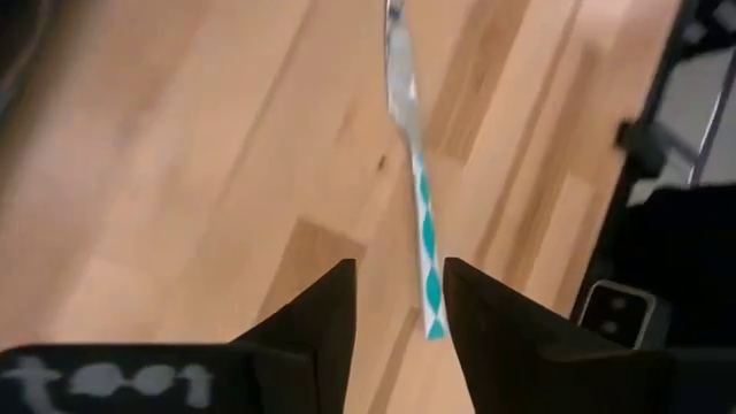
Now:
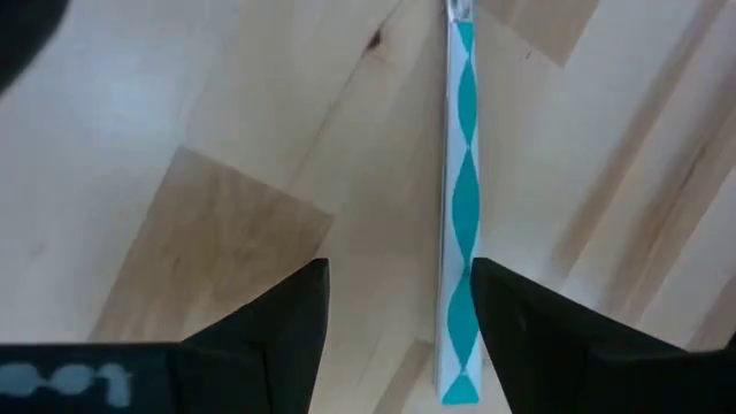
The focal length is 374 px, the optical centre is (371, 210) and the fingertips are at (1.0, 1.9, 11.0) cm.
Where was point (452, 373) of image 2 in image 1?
[430, 321]
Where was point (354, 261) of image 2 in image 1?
[377, 267]
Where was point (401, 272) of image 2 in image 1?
[399, 271]
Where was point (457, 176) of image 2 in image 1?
[423, 220]
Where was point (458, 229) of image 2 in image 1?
[426, 244]
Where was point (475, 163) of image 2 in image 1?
[431, 214]
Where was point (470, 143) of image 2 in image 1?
[428, 204]
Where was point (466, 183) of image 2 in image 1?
[427, 223]
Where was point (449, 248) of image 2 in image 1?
[422, 254]
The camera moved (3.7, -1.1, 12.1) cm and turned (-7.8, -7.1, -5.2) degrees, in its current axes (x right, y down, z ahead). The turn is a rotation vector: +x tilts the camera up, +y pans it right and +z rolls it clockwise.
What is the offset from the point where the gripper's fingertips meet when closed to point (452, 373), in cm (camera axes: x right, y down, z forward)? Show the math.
Match in image 1: (430, 321)
Lens distortion: small
With the camera's turn undone = (430, 321) rotated by (7.8, 7.1, 5.2) degrees = (468, 276)
Shift in y = 276 - 373 = -97 px
Pixels from centre = 276 - 210 = 66 px
Depth = (focal length · move down - pixels from centre · move ahead) / shift = (374 · (-1.1) - 66 · 12.1) / (-97) = (-411.4 - 798.6) / (-97) = -1210 / (-97) = 12.5 cm
Right of the camera = (x - centre x) · depth / focal length = (452 - 371) · 12.5 / 374 = 2.7 cm
Down from the camera = (y - centre y) · depth / focal length = (373 - 210) · 12.5 / 374 = 5.4 cm
Offset = (right, down, depth) - fingertips = (2.7, 5.4, 12.5) - (1.0, 1.9, 11.0) = (1.7, 3.5, 1.5) cm
If I closed now, would that point be between the fingertips? no
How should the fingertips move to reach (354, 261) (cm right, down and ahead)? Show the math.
Match in image 1: (377, 267)
Lens distortion: small
With the camera's turn undone = (377, 267) rotated by (7.8, 7.1, 5.2) degrees = (420, 218)
Shift in x = 420 - 354 = 66 px
Pixels from centre = 420 - 371 = 49 px
Depth = (focal length · move right - pixels from centre · move ahead) / shift = (374 · 3.7 - 49 · 12.1) / 66 = (1383.8 - 592.9) / 66 = 790.9 / 66 = 12.0 cm
Right of the camera = (x - centre x) · depth / focal length = (354 - 371) · 12.0 / 374 = -0.5 cm
Down from the camera = (y - centre y) · depth / focal length = (261 - 210) · 12.0 / 374 = 1.6 cm
Offset = (right, down, depth) - fingertips = (-0.5, 1.6, 12.0) - (1.0, 1.9, 11.0) = (-1.5, -0.3, 1.0) cm
If I closed now, would that point be between the fingertips? maybe
